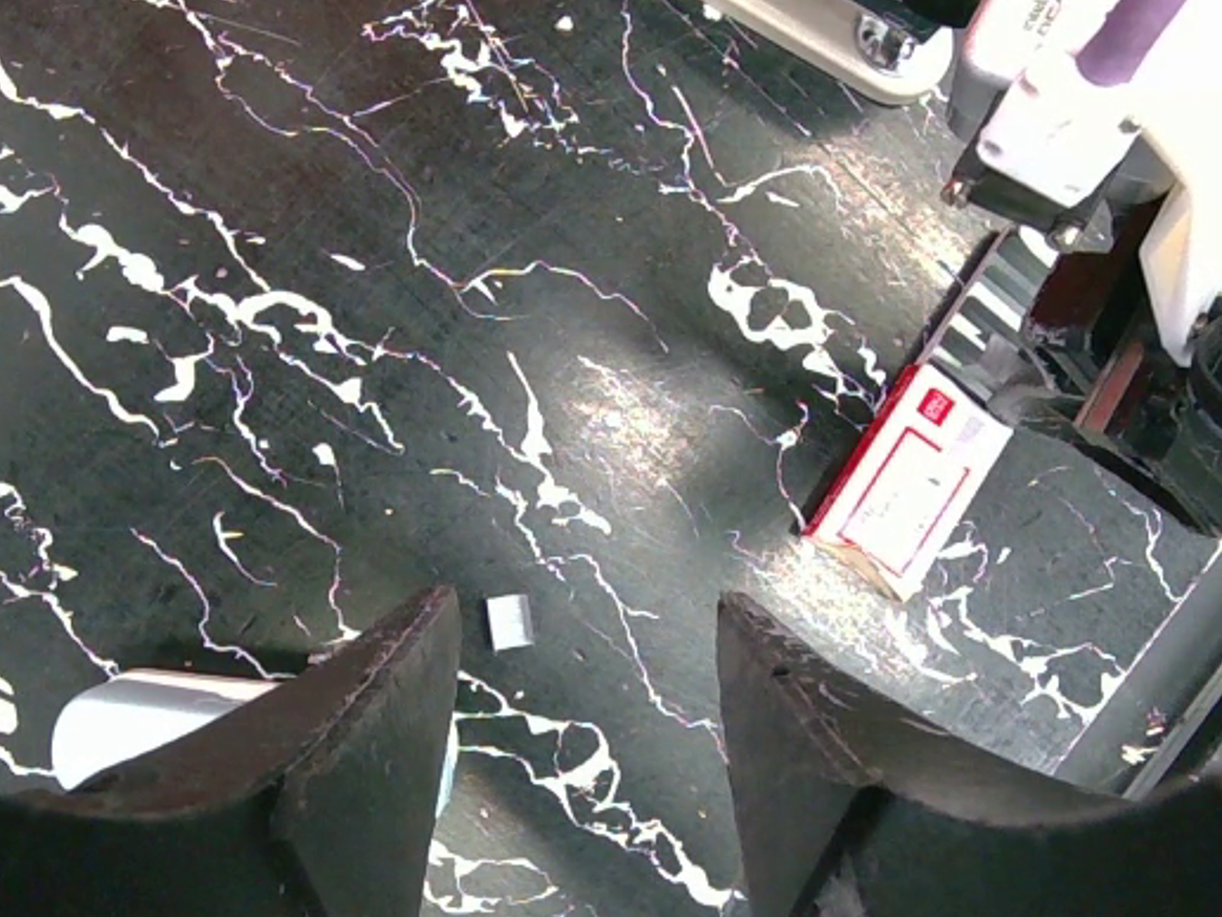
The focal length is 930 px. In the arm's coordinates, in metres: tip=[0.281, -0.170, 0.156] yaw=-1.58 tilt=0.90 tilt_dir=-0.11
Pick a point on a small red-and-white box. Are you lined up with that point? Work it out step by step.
Small red-and-white box: pixel (920, 463)
Spot straight below the gripper: (530, 566)
Gap right in the image: about 0.125 m
Gap up in the image: about 0.035 m
Image right, in the arm's axes = (cos(yaw), sin(yaw)) = (cos(-1.58), sin(-1.58)) = (-0.009, -1.000)
Image up, in the arm's axes = (-sin(yaw), cos(yaw)) = (1.000, -0.009)
Move = gap right * image right + gap up * image up = 0.125 * (-0.009, -1.000) + 0.035 * (1.000, -0.009) = (0.034, -0.125) m
Goal = tip + move = (0.281, -0.170) + (0.034, -0.125) = (0.315, -0.295) m
Length of the move = sqrt(0.034^2 + (-0.125)^2) = 0.130 m
Lined up (within 0.02 m)? 0.130 >= 0.02, so no
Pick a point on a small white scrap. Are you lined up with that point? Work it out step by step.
Small white scrap: pixel (510, 626)
Spot straight below the gripper: (530, 566)
Gap right in the image: about -0.006 m
Gap up in the image: about -0.019 m
Image right, in the arm's axes = (cos(yaw), sin(yaw)) = (cos(-1.58), sin(-1.58)) = (-0.009, -1.000)
Image up, in the arm's axes = (-sin(yaw), cos(yaw)) = (1.000, -0.009)
Move = gap right * image right + gap up * image up = -0.006 * (-0.009, -1.000) + (-0.019) * (1.000, -0.009) = (-0.019, 0.006) m
Goal = tip + move = (0.281, -0.170) + (-0.019, 0.006) = (0.262, -0.164) m
Length of the move = sqrt((-0.019)^2 + 0.006^2) = 0.01992 m
Lined up (within 0.02 m)? 0.01992 < 0.02, so yes
